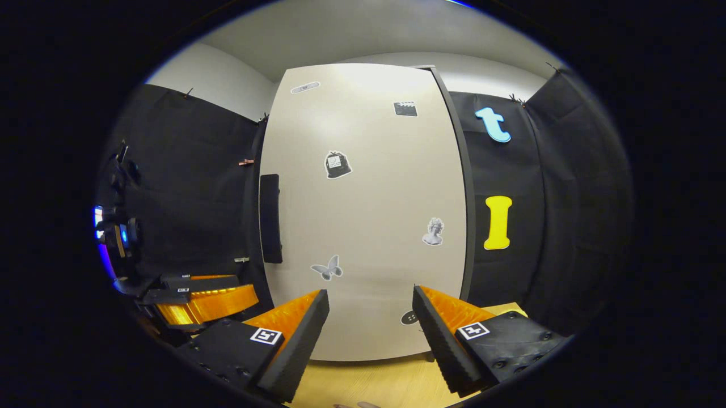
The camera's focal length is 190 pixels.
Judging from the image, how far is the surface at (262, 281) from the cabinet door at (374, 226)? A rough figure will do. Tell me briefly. Around 104 centimeters.
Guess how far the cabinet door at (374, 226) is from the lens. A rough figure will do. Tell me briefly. Maybe 31 centimeters.
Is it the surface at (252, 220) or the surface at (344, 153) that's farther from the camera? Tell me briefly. The surface at (252, 220) is the farther one.
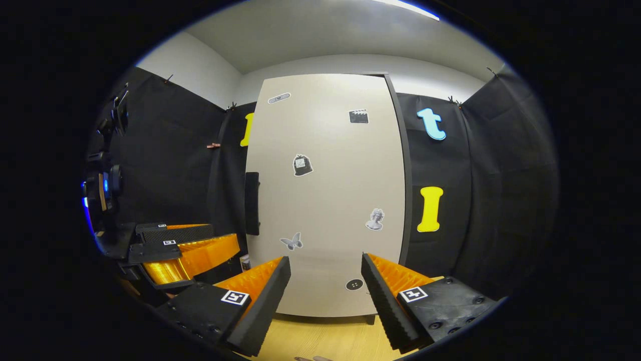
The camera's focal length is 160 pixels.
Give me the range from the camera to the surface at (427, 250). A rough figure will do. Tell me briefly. It's about 79 centimeters away.
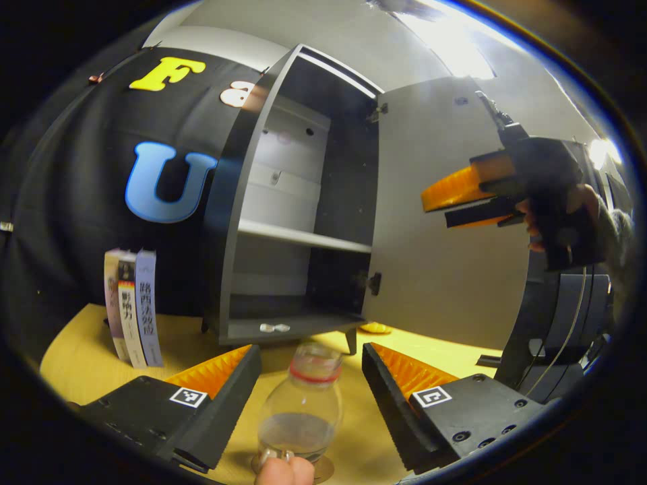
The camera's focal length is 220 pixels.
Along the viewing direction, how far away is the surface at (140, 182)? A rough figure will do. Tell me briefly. Depth: 49 centimeters.
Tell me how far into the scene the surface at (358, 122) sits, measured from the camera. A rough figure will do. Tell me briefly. Estimated at 65 centimeters.
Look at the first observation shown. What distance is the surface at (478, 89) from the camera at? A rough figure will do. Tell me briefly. It's roughly 79 centimeters from the lens.
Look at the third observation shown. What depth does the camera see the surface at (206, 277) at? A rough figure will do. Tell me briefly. That's 38 centimeters.
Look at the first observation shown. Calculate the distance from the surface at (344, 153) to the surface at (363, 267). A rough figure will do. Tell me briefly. Around 24 centimeters.
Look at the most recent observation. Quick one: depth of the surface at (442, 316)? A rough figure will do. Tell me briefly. Around 36 centimeters.
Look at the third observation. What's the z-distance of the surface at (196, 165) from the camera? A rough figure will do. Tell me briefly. 62 centimeters.
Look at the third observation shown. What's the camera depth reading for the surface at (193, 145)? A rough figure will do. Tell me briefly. 61 centimeters.
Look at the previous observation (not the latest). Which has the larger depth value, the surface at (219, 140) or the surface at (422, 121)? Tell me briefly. The surface at (219, 140) is further.
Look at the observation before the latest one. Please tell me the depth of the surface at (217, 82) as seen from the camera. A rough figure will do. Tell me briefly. It's 98 centimeters away.
